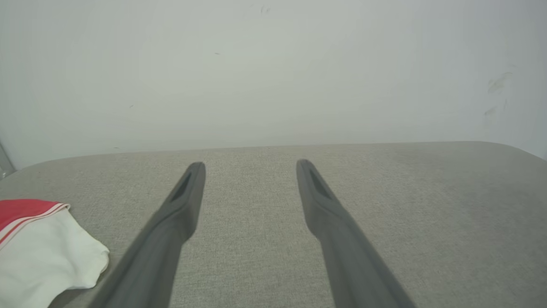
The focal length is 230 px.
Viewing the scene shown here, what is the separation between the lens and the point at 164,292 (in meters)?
0.064

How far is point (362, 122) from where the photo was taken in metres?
0.661

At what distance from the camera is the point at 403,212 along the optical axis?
11.78 inches

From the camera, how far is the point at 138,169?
0.361 meters

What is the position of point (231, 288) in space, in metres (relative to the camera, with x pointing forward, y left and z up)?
(0.199, 0.037, -0.118)

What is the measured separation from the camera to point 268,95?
1.876ft

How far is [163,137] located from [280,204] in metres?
0.410

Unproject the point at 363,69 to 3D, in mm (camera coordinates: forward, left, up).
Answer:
(589, -225, 214)

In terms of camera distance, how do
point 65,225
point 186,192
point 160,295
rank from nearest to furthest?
point 160,295
point 186,192
point 65,225

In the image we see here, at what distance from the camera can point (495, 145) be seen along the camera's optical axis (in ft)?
1.806

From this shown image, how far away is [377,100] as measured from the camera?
0.637 meters

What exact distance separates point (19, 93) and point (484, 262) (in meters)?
0.852

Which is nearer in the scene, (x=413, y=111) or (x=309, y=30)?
(x=309, y=30)

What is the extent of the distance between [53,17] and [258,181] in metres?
0.522

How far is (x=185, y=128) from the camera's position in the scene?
569 millimetres

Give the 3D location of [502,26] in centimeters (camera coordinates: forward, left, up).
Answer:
(61.8, -62.5, 34.7)

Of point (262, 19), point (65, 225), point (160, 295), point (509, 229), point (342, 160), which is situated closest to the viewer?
point (160, 295)

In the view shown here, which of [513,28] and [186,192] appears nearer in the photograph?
[186,192]

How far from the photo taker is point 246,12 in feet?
1.578

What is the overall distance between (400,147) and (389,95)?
216mm

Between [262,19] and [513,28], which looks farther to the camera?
[513,28]

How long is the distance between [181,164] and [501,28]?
2.921 ft

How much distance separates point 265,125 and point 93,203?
0.411 m
